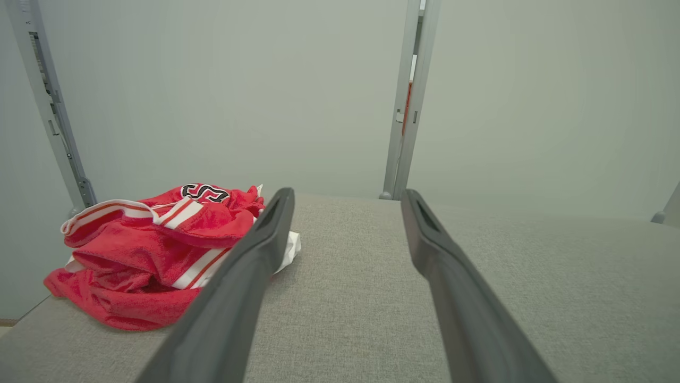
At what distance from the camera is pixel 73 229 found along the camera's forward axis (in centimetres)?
27.0

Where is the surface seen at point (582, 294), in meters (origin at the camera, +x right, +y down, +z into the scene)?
(0.288, 0.132, 0.296)

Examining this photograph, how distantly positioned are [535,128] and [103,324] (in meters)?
1.007

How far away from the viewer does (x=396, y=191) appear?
33.25 inches

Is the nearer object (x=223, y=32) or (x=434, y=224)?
(x=434, y=224)

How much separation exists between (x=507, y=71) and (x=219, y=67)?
787 millimetres

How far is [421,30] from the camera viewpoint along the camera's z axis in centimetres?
67.0

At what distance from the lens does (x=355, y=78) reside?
0.713 metres

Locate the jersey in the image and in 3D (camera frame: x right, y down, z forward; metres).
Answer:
[149,255], at (-0.172, 0.064, 0.230)

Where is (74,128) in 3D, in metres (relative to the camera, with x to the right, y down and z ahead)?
(-0.828, -0.171, 0.770)

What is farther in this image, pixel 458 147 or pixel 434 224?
pixel 458 147

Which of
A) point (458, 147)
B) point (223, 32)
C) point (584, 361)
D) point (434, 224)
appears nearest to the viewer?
point (434, 224)

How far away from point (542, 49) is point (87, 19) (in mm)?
1218

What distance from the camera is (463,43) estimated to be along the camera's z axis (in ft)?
2.211

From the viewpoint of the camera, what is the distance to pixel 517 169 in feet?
2.658

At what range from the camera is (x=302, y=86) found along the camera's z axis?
0.723 meters

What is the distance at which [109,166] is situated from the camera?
82.0 cm

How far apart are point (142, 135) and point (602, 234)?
1.139 meters
